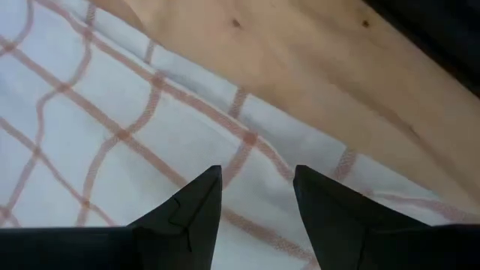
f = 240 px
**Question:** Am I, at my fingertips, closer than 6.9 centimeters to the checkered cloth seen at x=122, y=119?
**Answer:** no

